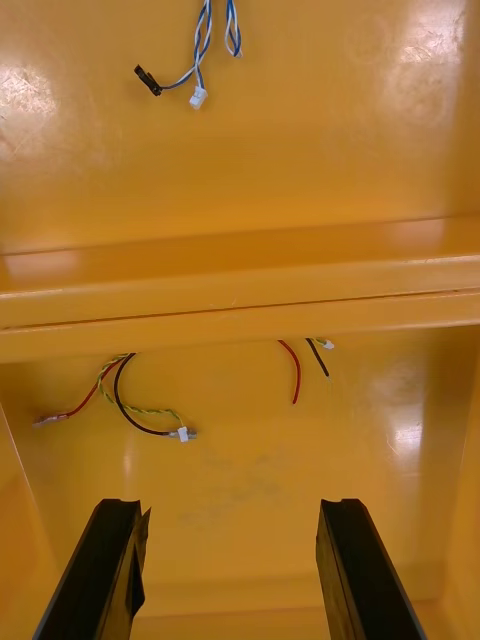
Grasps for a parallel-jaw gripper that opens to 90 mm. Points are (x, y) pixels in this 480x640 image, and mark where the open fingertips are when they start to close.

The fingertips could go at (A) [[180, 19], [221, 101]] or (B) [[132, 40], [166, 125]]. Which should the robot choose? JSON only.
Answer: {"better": "B", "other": "misses"}

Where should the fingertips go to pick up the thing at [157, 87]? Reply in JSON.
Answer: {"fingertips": [[132, 106], [171, 60]]}

